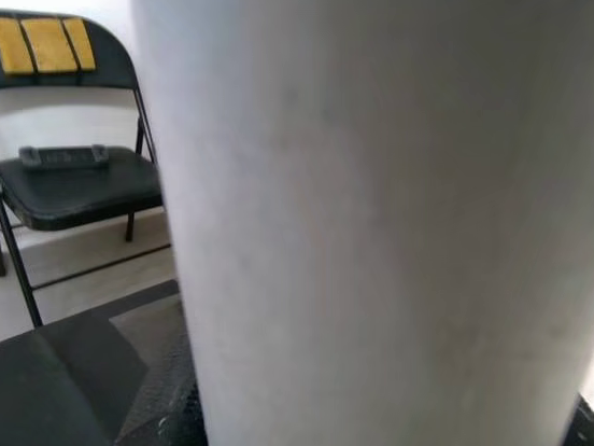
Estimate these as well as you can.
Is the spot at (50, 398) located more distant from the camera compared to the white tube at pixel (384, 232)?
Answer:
yes
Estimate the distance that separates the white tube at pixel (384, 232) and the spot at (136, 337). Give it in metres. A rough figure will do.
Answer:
about 0.22 m
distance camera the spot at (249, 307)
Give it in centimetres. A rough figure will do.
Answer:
about 5 cm
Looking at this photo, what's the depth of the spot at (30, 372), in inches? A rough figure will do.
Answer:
about 8 in
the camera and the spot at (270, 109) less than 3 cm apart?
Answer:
no
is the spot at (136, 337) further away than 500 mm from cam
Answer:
no
